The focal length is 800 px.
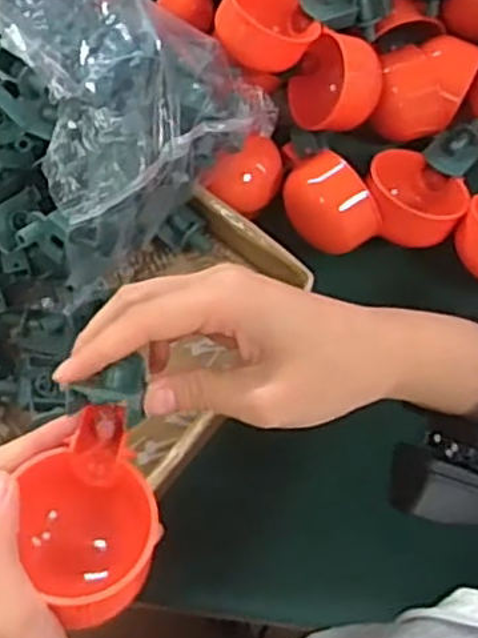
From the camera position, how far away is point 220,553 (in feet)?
1.546

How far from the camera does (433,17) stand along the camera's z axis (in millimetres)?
524

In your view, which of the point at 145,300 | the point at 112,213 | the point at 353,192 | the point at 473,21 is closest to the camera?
the point at 145,300

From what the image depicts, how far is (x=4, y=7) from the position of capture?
0.399 m

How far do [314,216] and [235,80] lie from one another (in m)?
0.097

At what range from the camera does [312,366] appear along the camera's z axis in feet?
1.116

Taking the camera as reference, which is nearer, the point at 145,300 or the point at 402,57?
the point at 145,300

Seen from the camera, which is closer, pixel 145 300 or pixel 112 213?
pixel 145 300

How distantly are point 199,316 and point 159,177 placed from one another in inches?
5.25

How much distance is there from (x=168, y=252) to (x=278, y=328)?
0.616 ft

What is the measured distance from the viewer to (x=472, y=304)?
513 mm

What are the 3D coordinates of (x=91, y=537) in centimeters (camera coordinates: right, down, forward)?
(-6.2, 8.7, 34.9)

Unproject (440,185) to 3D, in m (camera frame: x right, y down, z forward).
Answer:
(0.131, -0.088, 0.530)

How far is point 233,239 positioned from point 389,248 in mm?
101

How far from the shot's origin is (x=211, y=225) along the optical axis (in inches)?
19.88

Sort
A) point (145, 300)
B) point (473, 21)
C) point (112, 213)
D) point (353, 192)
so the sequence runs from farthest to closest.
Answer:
point (473, 21)
point (353, 192)
point (112, 213)
point (145, 300)

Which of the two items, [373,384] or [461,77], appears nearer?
[373,384]

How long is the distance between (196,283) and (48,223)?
0.131 m

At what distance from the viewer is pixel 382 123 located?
0.520m

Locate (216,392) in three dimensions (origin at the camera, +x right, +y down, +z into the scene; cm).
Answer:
(-1.0, 2.9, 34.3)

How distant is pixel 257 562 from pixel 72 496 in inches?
5.82

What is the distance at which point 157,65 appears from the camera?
1.387 ft

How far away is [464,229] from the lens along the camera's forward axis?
497mm
